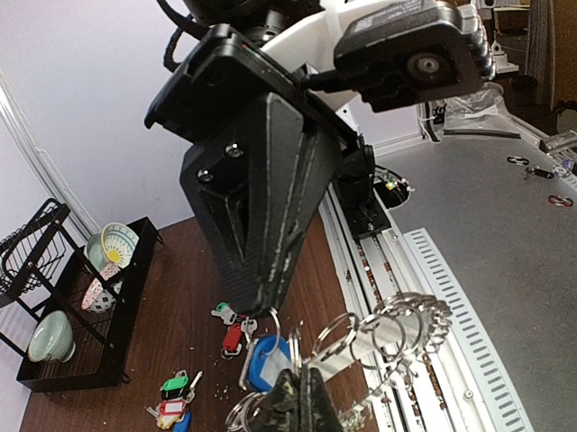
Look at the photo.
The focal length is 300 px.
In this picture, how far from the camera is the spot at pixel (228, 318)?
~45.3 centimeters.
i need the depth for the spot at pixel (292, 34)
~10.9 centimeters.
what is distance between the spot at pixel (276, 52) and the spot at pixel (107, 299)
~53.5 centimeters.
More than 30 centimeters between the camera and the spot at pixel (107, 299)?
Yes.
